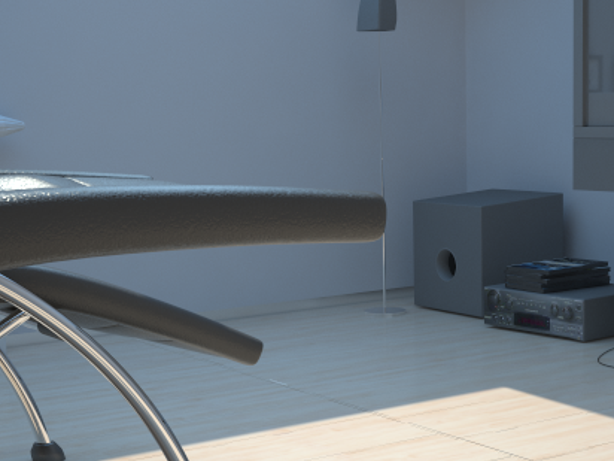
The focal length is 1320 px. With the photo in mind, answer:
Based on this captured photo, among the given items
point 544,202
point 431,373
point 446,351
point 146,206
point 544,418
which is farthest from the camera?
point 544,202

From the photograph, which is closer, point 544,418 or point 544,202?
point 544,418

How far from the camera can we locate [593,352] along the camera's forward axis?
4059 millimetres

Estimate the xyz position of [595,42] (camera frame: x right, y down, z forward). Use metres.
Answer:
(0.89, -0.57, 4.07)

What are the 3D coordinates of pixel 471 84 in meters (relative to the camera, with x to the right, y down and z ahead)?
(0.67, -0.59, 5.40)

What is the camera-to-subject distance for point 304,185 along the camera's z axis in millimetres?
5036

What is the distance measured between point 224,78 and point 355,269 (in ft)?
3.06

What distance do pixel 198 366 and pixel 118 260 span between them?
2.51 ft

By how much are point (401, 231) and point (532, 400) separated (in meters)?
1.92

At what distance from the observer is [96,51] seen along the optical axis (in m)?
4.54

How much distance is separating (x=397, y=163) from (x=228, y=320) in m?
0.96

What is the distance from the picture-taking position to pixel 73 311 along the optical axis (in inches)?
87.9

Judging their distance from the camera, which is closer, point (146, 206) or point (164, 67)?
point (146, 206)

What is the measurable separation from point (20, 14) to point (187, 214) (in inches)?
131

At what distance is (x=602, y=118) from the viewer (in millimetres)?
4069

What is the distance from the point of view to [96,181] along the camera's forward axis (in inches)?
69.4

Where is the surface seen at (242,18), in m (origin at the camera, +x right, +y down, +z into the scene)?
(-0.23, -0.76, 4.84)

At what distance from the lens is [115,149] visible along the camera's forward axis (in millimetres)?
4601

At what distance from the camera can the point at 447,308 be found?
488 centimetres

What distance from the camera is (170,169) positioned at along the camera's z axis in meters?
4.72

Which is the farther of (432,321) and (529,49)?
(529,49)

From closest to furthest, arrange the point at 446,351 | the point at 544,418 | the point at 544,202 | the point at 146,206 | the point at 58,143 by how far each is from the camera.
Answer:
1. the point at 146,206
2. the point at 544,418
3. the point at 446,351
4. the point at 58,143
5. the point at 544,202

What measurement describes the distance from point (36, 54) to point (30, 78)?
3.2 inches
